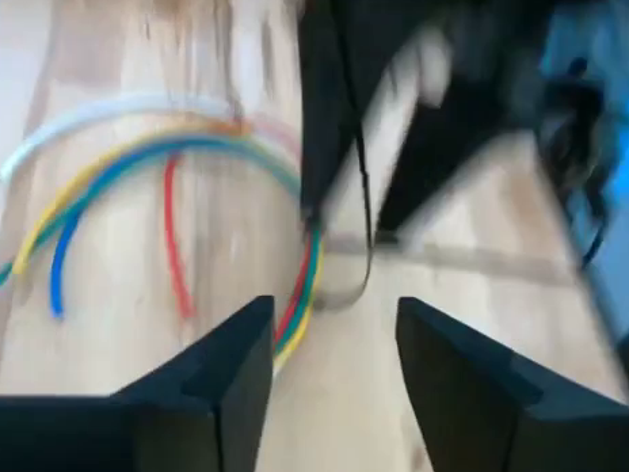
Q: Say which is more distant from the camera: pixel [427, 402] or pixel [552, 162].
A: pixel [552, 162]
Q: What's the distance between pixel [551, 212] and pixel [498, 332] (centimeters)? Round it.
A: 14cm
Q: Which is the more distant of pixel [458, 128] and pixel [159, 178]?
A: pixel [159, 178]
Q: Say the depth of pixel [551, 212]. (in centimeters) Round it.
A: 39cm
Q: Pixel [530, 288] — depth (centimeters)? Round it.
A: 35cm
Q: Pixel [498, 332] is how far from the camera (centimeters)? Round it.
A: 32cm
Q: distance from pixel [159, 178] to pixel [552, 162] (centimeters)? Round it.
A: 33cm
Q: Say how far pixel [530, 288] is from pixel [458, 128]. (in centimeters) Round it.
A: 22cm
